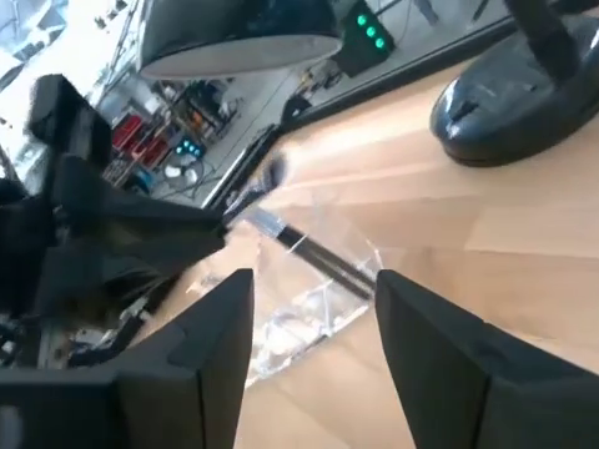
How far is pixel (387, 180) from me, looking through this camera? -> 399 millimetres.
camera to pixel (513, 85) distance pls -> It's 291 millimetres away.
Camera-to-pixel (110, 30) range? -> Pixel (110, 30) sits about 4667 millimetres away.
